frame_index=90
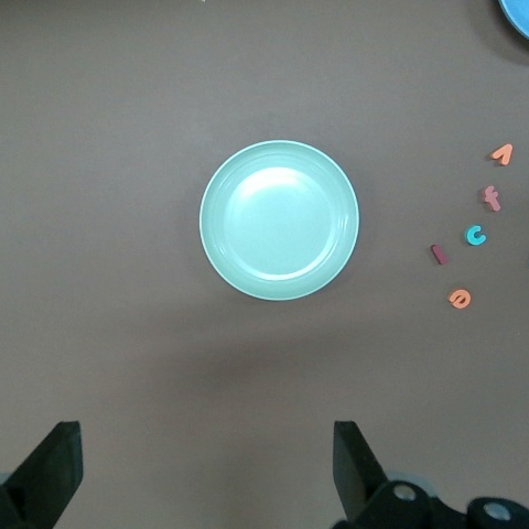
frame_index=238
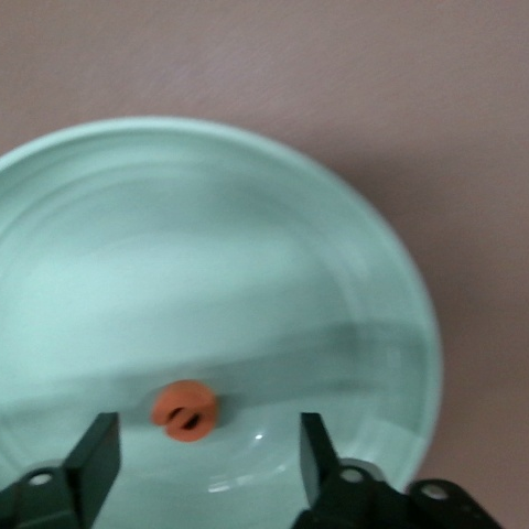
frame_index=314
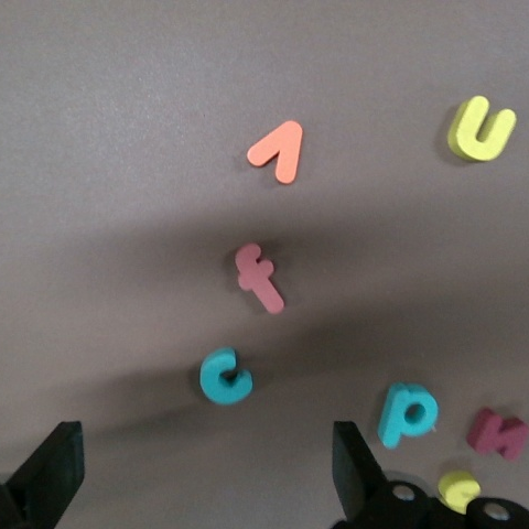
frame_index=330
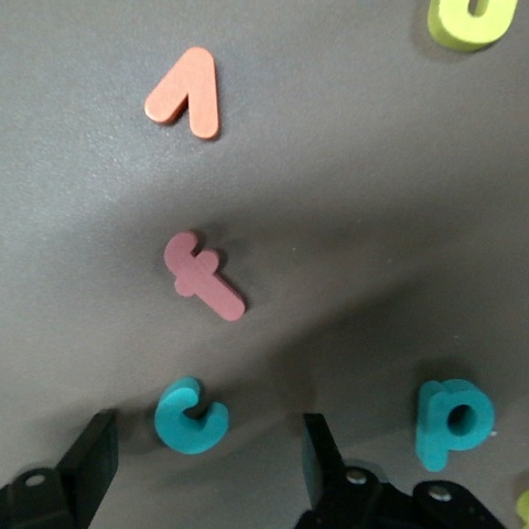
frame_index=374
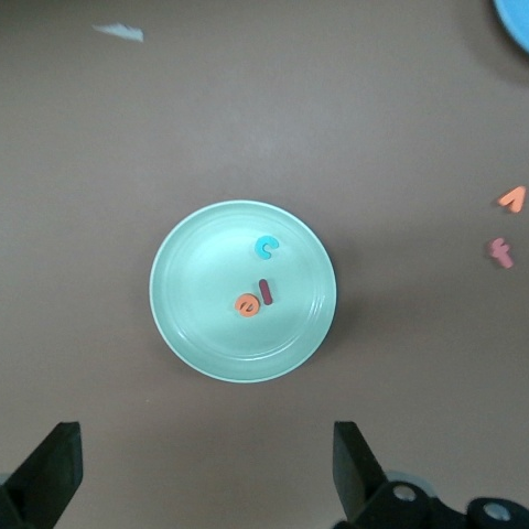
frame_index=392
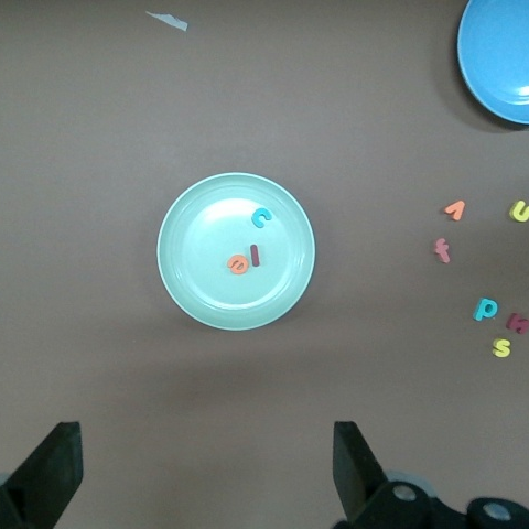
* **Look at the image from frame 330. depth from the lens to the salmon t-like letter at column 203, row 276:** 13.5 cm
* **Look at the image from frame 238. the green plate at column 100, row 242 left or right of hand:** left
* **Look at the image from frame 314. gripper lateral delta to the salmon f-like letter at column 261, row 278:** right by 2.2 cm
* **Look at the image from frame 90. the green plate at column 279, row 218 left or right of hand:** right
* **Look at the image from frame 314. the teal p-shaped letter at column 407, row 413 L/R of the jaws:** right
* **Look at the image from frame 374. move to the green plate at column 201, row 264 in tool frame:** left by 2.8 cm, up by 4.0 cm, forward by 30.8 cm
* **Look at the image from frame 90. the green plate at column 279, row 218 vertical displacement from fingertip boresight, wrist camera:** up by 9.3 cm
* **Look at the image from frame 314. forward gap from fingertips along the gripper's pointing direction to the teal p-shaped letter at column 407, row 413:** 4.8 cm
